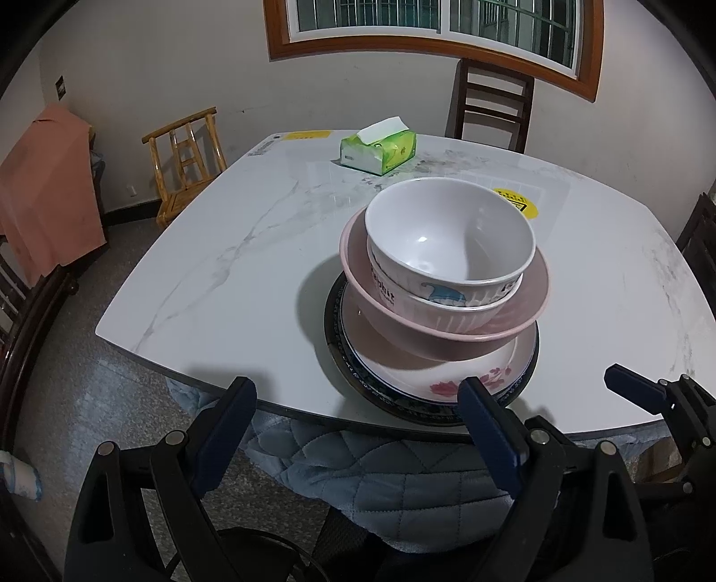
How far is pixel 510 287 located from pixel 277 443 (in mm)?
289

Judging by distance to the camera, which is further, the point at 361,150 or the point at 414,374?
the point at 361,150

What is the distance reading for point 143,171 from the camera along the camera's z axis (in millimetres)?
1317

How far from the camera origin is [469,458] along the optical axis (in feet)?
0.675

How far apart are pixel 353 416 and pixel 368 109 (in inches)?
49.09

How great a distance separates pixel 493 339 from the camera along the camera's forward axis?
130 mm

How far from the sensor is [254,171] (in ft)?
1.663

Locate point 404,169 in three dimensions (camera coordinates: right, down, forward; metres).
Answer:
(0.091, -0.253, 0.470)

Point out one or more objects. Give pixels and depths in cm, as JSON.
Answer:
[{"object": "green tissue pack", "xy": [378, 151], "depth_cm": 42.1}, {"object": "quilted blue cloth", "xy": [381, 466], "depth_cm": 23.0}, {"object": "marble table", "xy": [223, 268], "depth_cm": 32.2}]

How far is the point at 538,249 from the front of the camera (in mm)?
173

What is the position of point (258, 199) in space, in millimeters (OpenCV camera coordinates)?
(-167, -178, 424)

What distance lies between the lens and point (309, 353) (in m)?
0.244

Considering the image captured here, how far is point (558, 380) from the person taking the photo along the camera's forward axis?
0.686 ft

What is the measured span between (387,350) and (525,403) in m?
0.138

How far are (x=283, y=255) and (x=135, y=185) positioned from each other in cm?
204.8

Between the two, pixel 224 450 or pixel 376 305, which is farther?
pixel 376 305

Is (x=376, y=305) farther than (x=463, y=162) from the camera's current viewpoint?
No

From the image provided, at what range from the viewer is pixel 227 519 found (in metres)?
0.561
